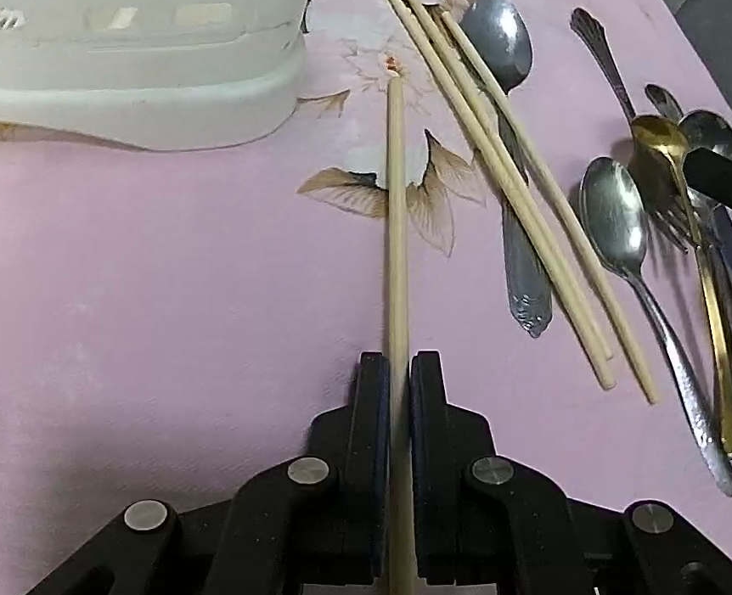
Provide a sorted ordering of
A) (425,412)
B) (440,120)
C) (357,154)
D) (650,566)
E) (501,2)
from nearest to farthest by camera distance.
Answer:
(650,566) → (425,412) → (357,154) → (440,120) → (501,2)

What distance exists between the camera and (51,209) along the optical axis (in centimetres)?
12.9

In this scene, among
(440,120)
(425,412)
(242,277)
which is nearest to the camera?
(425,412)

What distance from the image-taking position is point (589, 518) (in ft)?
0.23

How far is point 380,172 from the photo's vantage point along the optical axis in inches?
6.54

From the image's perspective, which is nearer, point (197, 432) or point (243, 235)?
point (197, 432)

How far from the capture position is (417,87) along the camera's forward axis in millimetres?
191

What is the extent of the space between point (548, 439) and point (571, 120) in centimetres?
14.7

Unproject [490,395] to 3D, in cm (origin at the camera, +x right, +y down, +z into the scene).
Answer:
(3.5, 2.9, 14.6)

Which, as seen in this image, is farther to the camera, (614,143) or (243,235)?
(614,143)

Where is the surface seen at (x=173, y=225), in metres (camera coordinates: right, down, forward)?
(-0.054, -0.019, 0.139)

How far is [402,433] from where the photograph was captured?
0.12 m

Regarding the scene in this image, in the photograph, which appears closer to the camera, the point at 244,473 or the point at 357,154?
the point at 244,473

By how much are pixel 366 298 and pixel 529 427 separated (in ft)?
0.20

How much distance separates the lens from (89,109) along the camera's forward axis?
0.13 meters

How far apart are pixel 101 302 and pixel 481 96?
16.7cm

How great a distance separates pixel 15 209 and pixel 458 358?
0.448 feet

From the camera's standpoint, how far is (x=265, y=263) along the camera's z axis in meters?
0.14

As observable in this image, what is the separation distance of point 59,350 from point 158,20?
8.6cm

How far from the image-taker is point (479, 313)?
0.516ft

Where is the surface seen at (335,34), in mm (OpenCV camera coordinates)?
(-13, -105, 190)

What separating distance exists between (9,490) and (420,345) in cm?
11.7

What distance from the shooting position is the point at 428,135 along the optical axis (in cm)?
18.2
